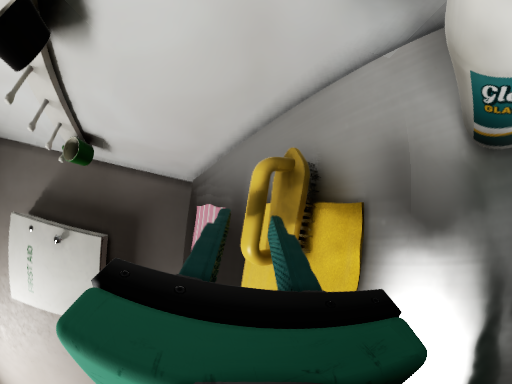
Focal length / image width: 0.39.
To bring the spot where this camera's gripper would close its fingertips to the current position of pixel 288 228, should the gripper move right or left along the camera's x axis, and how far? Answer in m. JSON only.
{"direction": "right", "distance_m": 0.045}

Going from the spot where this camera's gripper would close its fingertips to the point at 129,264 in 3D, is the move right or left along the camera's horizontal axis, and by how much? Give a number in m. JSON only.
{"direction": "left", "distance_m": 0.047}

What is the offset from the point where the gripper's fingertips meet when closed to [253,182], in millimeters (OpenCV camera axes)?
(4, -43, 19)

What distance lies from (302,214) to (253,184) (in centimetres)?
6.7

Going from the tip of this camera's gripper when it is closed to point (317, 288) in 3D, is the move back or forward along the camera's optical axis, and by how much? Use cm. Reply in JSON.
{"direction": "back", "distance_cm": 11.3}

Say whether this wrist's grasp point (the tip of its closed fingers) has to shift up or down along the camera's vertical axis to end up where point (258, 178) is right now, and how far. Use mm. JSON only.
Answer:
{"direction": "up", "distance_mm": 47}

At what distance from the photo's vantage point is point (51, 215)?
0.54 meters

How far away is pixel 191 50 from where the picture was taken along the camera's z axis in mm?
225

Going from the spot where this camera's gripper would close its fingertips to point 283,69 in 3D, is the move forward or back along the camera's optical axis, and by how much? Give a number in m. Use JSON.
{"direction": "forward", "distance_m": 0.053}

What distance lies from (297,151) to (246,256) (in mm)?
144

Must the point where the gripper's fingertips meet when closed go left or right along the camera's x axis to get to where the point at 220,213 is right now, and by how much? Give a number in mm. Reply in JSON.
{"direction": "left", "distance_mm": 27}

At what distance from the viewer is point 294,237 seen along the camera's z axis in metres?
0.16

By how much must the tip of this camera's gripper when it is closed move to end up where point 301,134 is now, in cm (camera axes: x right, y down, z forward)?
(8.0, -12.5, 9.8)

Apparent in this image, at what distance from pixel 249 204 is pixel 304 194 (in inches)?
2.56

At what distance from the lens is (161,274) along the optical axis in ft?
0.22

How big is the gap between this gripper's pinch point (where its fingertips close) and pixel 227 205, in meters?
0.29

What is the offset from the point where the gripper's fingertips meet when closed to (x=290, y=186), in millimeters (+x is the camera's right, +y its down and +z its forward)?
(49, -39, 37)

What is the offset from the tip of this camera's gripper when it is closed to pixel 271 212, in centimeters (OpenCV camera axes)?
(2.7, -0.5, 5.8)

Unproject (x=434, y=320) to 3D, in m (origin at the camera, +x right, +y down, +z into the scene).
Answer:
(0.155, 0.111, 0.094)

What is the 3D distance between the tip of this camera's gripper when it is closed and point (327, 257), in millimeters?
101
